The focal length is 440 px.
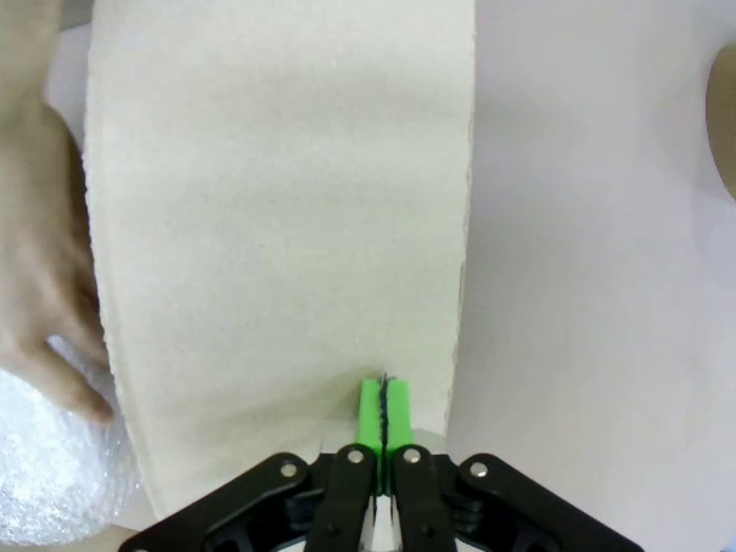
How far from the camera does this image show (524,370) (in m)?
0.218

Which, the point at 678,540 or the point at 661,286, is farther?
the point at 678,540

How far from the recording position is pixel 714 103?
6.67 inches

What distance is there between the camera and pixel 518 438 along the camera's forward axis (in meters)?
0.230

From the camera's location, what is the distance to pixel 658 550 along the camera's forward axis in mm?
268

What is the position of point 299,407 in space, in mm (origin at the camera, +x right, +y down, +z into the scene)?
(-22, 42, 134)

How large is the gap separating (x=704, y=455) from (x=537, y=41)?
1.015ft

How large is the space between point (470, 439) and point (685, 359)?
147 millimetres

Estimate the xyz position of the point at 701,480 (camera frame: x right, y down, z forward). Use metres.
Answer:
(0.269, 0.162, 0.246)

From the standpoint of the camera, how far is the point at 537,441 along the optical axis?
0.759 ft

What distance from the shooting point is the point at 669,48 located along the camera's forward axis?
169mm

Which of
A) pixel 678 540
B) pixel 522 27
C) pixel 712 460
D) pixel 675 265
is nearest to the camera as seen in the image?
pixel 522 27

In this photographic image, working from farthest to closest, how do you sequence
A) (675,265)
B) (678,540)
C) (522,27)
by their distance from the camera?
(678,540) → (675,265) → (522,27)

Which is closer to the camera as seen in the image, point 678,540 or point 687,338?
point 687,338

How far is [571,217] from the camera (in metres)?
0.196

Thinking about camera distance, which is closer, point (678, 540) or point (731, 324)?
point (731, 324)

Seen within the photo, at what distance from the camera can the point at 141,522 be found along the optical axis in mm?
259

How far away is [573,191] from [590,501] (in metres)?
0.212

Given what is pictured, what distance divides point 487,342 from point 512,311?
0.020 meters

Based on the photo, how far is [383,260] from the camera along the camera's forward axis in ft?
0.413

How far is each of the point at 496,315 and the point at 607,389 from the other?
0.089 m

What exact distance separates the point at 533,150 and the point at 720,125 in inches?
4.61

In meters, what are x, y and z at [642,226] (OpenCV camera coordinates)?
(0.144, -0.027, 0.196)
